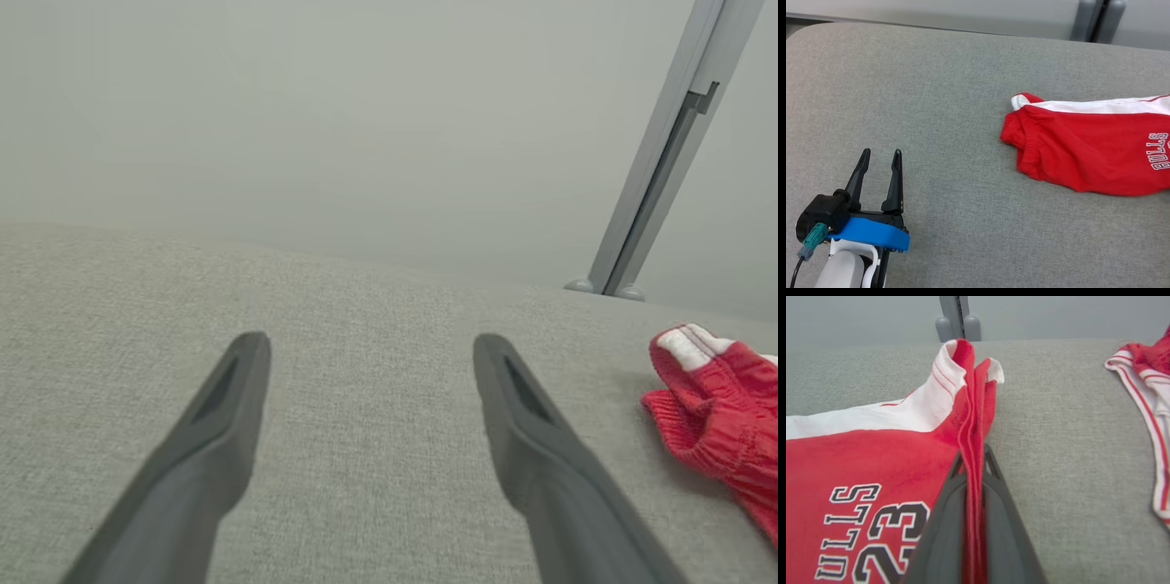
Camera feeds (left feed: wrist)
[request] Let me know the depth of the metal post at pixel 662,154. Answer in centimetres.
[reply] 64.5 cm
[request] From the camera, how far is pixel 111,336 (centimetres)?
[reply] 27.8 cm
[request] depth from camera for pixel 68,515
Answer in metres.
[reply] 0.186 m
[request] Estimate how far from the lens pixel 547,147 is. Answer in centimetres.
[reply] 63.5 cm
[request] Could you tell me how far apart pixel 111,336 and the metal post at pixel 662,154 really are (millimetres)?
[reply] 628 mm
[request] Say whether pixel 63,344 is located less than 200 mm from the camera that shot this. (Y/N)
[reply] N
